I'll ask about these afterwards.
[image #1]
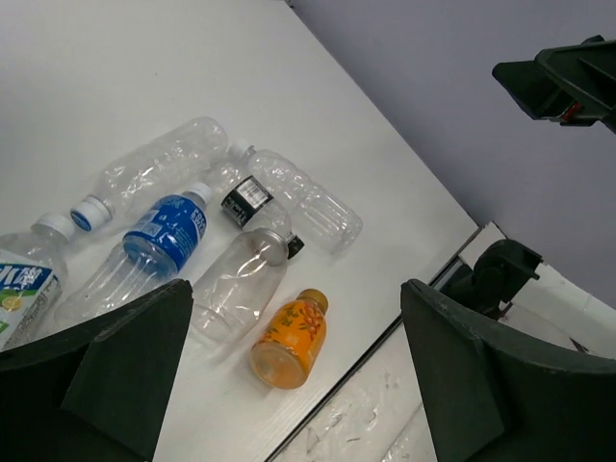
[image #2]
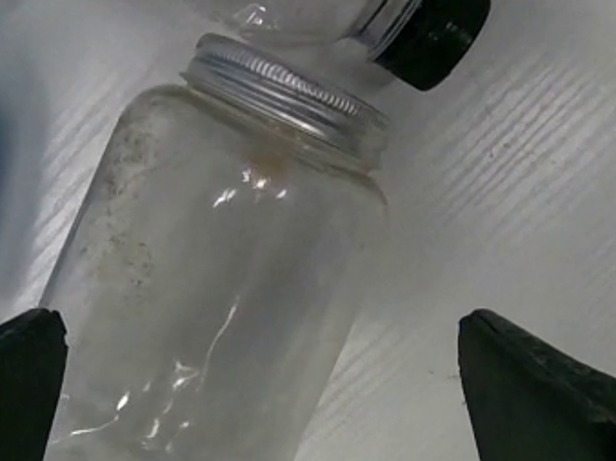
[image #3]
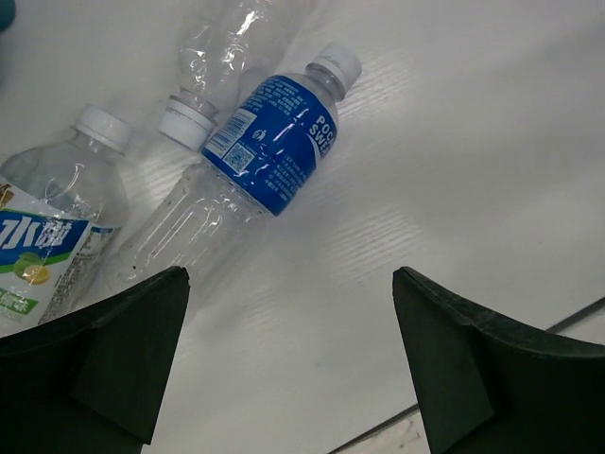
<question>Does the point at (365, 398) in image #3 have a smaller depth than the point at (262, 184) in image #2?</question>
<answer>No.</answer>
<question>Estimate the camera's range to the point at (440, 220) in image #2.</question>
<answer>0.218 metres.</answer>
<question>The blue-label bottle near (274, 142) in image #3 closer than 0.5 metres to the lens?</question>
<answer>Yes.</answer>
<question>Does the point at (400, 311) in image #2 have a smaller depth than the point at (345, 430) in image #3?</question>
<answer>Yes.</answer>
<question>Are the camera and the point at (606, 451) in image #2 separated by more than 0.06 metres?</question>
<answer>Yes.</answer>
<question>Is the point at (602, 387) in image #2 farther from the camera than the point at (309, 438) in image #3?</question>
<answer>No.</answer>
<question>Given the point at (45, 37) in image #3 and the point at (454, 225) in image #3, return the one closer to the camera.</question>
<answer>The point at (45, 37) in image #3.</answer>
